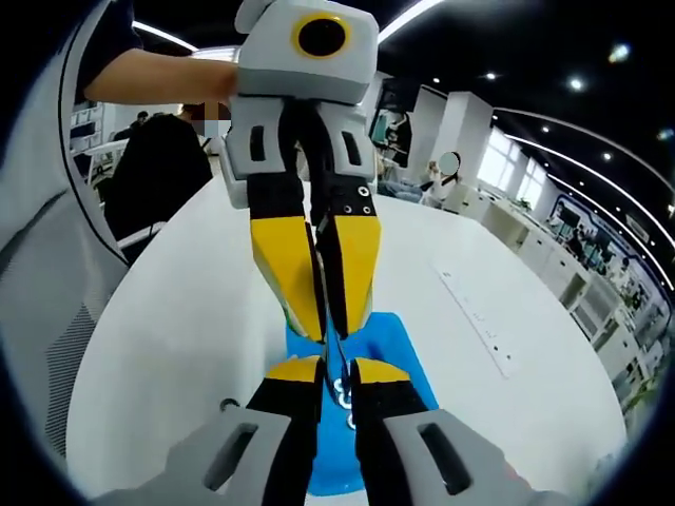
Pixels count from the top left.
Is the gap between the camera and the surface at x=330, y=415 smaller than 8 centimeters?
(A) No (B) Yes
(A) No
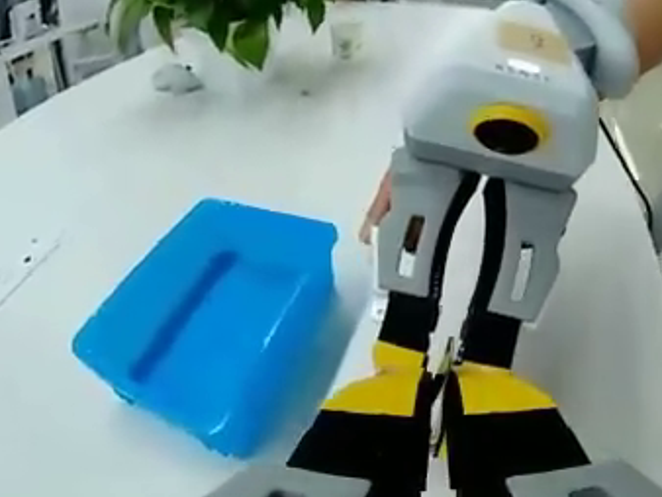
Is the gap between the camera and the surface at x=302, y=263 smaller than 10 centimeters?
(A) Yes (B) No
(B) No
